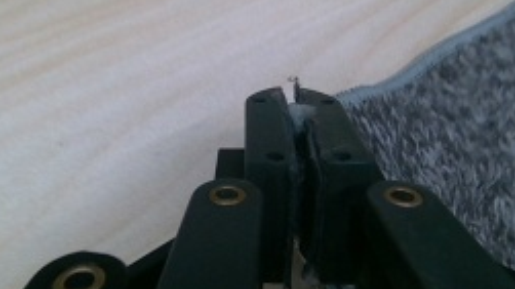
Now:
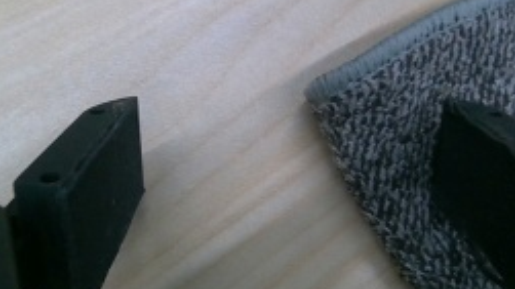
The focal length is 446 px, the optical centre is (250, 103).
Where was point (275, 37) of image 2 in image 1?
[392, 47]
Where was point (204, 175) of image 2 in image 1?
hidden
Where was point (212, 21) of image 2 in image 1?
[341, 33]
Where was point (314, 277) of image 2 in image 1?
hidden
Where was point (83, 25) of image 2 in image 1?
[243, 32]
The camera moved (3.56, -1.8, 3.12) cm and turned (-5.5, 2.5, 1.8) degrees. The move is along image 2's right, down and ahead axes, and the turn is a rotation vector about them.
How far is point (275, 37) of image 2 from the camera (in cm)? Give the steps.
Match in image 1: (392, 47)
Lens distortion: small
Corrected for the turn = (392, 47) rotated by (5.5, -2.5, -1.8) degrees = (371, 0)
Shift in x = 371 - 275 = 96 px
Pixels from centre = 371 - 250 = 121 px
Depth = (focal length · move right - pixels from centre · move ahead) / shift = (446 · 3.56 - 121 · 3.12) / 96 = (1587.76 - 377.52) / 96 = 1210.24 / 96 = 12.6 cm
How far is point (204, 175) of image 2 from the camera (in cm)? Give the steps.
Match in image 1: hidden, so can't triangulate
Depth ≈ 11.2 cm
